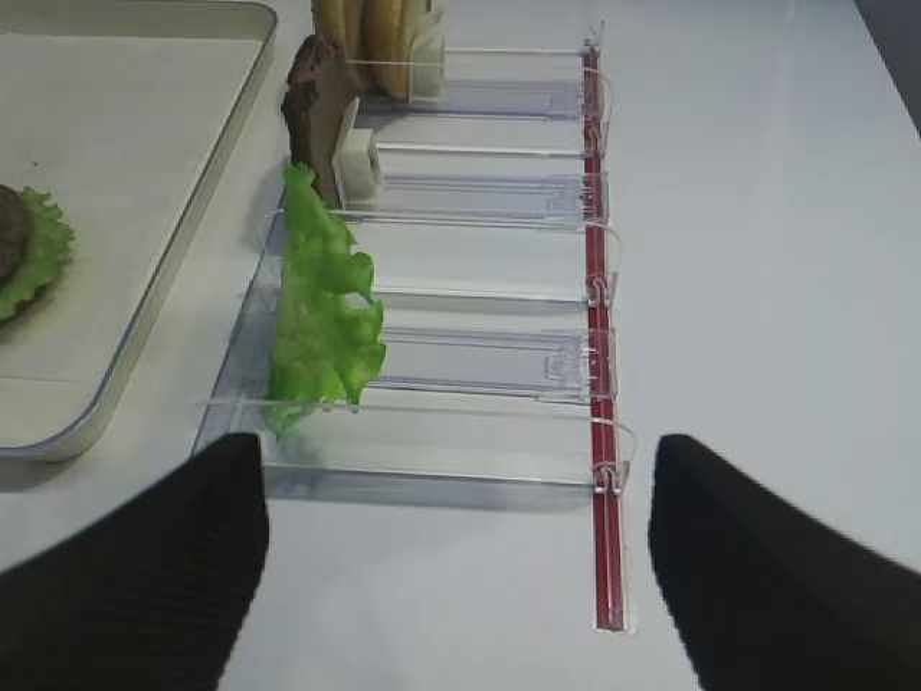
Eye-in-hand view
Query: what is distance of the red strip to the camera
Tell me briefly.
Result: The camera is separated from the red strip by 0.281 m.
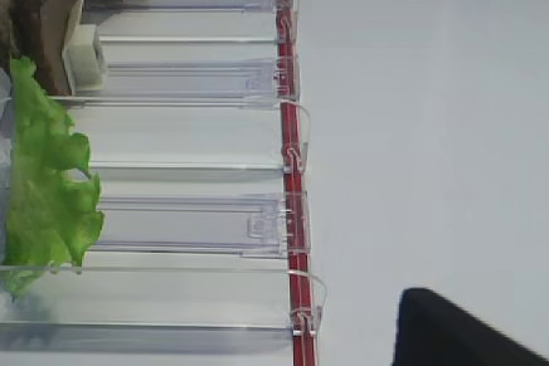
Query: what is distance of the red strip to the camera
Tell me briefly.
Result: The camera is separated from the red strip by 0.302 m.
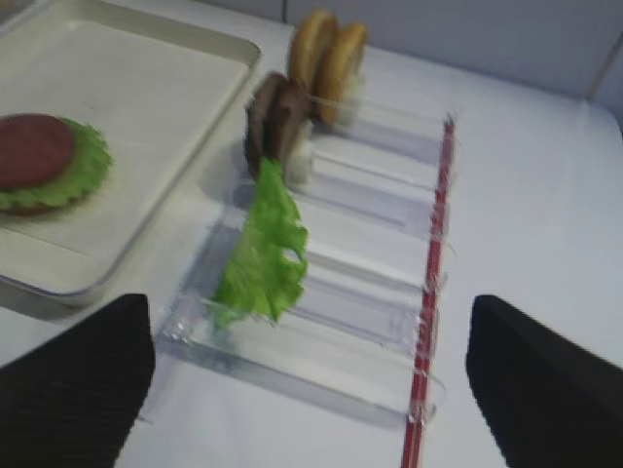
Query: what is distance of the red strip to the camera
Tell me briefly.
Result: The camera is separated from the red strip by 0.302 m.
